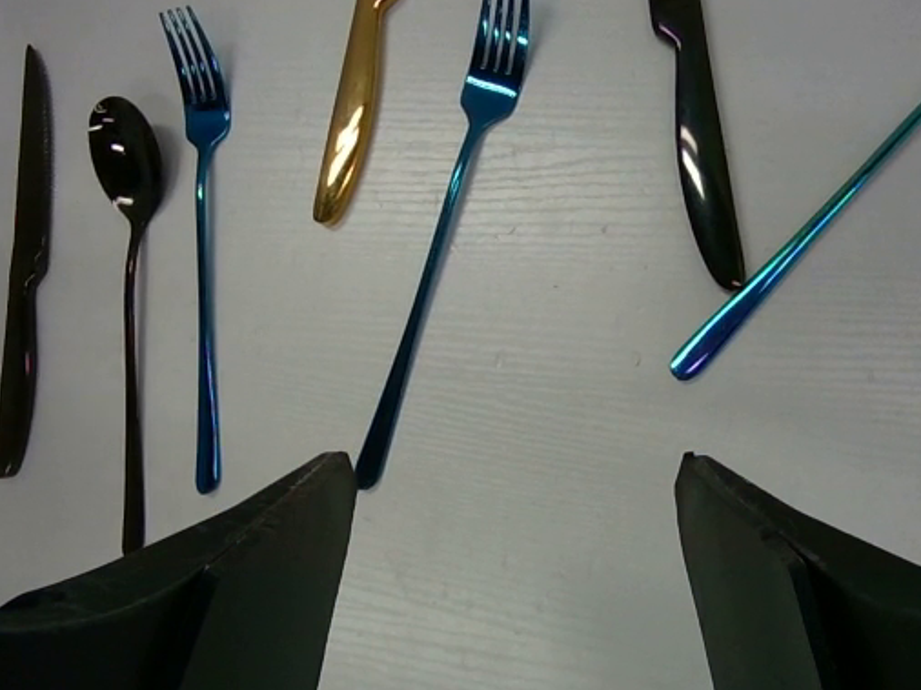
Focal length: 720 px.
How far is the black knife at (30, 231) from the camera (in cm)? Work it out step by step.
Actual size ≈ 20.3 cm
Edges: (12, 475), (43, 68)
Size in pixels = sqrt((43 - 12)^2 + (475 - 68)^2) = 408 px
Distance from the camera = focal length * actual size / size in pixels = 720 * 20.3 / 408 = 35.8 cm
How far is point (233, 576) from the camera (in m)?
0.090
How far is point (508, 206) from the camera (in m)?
0.283
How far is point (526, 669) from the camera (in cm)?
27.4
